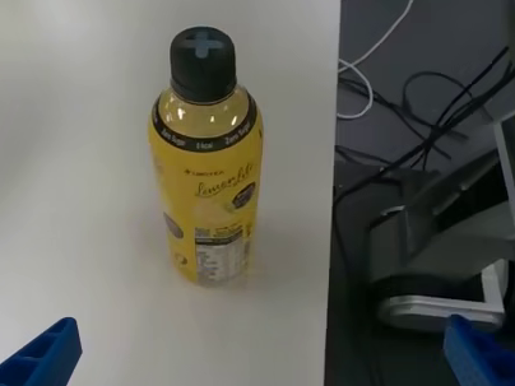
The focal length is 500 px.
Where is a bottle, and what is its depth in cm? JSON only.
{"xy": [205, 161], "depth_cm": 25.1}
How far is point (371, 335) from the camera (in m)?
0.91
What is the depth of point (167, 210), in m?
0.31
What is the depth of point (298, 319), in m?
0.37
